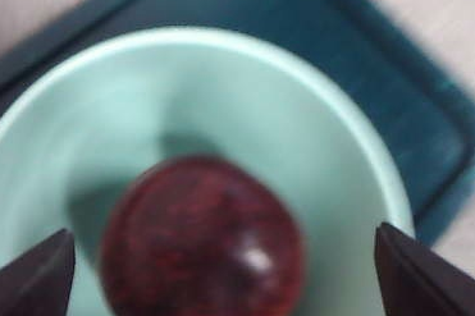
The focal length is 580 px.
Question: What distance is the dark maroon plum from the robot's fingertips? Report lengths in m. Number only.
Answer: 0.032

